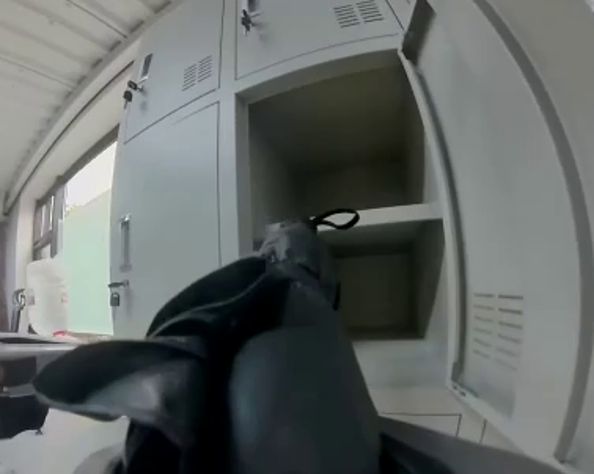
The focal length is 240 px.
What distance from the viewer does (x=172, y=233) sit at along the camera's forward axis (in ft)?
1.14

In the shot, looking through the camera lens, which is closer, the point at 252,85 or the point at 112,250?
the point at 252,85

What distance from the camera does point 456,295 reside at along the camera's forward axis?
0.720 ft

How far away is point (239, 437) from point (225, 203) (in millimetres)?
300

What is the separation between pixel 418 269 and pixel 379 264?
0.471 ft

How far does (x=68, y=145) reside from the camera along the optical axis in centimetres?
179.9

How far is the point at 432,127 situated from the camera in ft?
0.85

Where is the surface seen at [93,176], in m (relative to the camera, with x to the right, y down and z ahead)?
(-2.017, -0.725, 1.941)

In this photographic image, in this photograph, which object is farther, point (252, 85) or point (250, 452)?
point (252, 85)

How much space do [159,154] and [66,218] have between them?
2834 mm

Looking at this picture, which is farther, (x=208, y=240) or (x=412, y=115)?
(x=412, y=115)

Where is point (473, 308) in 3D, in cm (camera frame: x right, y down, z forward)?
(17.9, 6.2, 20.5)

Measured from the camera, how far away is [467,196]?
21.9 cm

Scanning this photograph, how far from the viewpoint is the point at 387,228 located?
0.34 metres

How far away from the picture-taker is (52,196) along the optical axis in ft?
7.09

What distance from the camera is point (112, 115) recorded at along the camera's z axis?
1.69 metres

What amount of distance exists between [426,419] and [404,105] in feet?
1.61

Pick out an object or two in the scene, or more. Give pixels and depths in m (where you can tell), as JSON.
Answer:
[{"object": "open locker", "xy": [338, 156], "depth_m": 0.625}, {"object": "umbrella", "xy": [266, 361]}]
